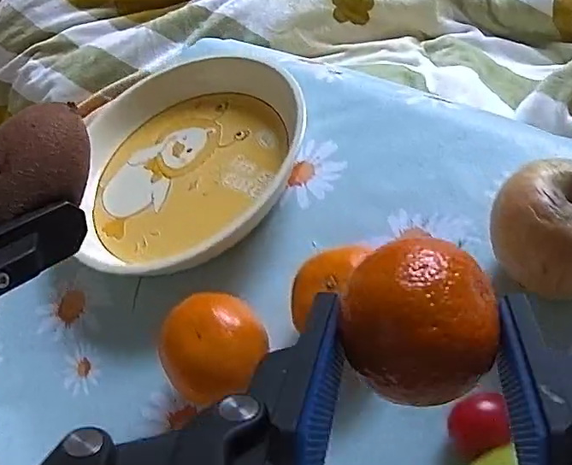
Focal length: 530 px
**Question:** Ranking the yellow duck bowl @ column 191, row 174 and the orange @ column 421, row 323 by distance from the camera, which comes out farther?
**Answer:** Probably the yellow duck bowl.

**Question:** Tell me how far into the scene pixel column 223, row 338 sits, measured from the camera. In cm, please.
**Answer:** It's roughly 25.3 cm from the lens.

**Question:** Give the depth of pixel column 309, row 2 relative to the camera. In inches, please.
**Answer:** I'd estimate 29.5 in.

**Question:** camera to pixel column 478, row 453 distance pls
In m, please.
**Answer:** Roughly 0.211 m.

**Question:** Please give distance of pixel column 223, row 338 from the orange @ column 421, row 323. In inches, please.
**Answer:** Best guess: 6.6 in.

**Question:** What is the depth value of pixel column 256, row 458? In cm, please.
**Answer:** It's 7.6 cm away.

